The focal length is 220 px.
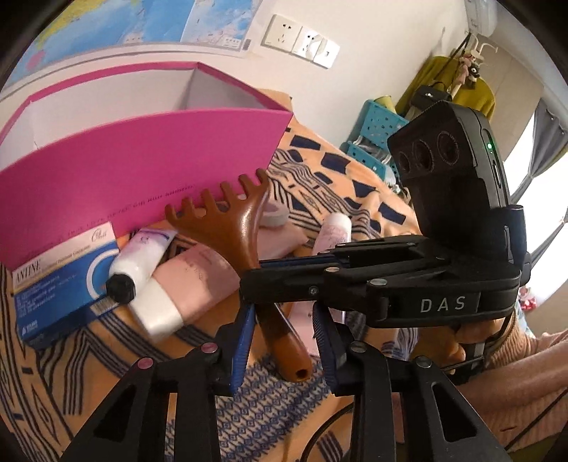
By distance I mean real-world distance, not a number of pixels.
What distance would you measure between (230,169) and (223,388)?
0.182 meters

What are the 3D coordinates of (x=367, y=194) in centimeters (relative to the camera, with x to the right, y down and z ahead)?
(14.6, -9.6, 35.8)

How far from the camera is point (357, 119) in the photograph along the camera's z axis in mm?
764

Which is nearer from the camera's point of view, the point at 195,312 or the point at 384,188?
the point at 195,312

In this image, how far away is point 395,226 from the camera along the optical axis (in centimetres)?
32.6

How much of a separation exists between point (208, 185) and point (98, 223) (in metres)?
0.105

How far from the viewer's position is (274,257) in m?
0.185

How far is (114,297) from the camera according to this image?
0.280 ft

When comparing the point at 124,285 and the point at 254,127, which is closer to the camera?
the point at 124,285

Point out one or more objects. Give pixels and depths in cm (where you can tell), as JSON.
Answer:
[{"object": "blue Antine carton", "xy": [60, 281]}, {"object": "white tube", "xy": [138, 263], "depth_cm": 10.4}, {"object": "pink open box", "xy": [142, 167], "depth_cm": 12.1}]

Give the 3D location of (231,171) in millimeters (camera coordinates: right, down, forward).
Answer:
(-52, -75, 196)

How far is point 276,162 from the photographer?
31.6 centimetres

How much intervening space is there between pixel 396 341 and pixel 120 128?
27.1cm

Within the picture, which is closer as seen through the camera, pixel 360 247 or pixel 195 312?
pixel 195 312

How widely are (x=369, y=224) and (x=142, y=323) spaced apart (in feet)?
0.914

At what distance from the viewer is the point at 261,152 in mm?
203

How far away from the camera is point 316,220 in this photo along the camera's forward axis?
0.854 feet

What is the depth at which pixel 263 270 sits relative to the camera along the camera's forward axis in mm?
113
